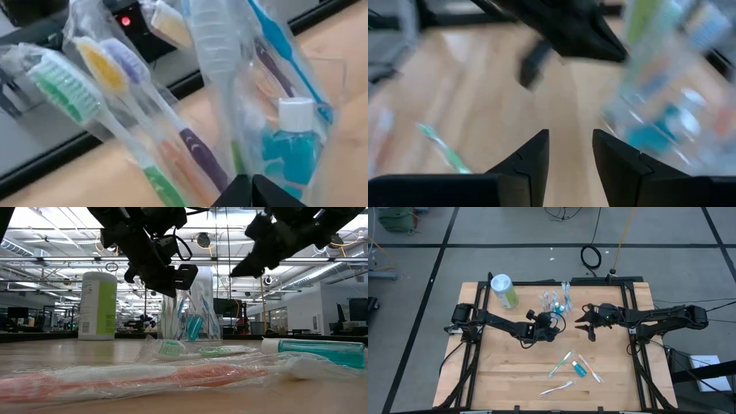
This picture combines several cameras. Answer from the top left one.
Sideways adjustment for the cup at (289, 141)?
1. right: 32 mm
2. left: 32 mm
1
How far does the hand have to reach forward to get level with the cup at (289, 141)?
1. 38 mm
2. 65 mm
2
